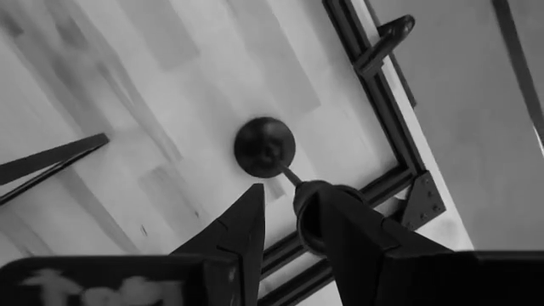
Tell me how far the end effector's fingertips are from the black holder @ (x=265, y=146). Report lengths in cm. 19.9 cm
